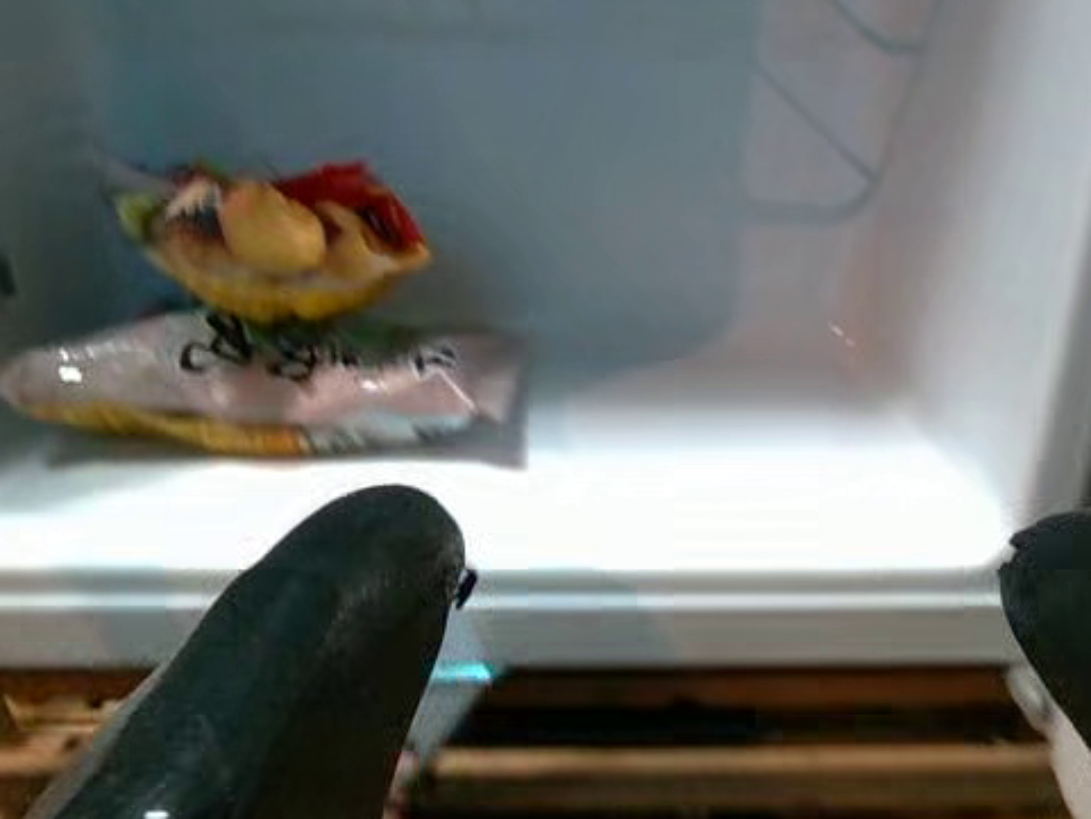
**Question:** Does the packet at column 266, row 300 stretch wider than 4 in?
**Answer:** No

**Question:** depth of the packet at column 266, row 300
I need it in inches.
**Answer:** Roughly 12.1 in from the viewpoint.

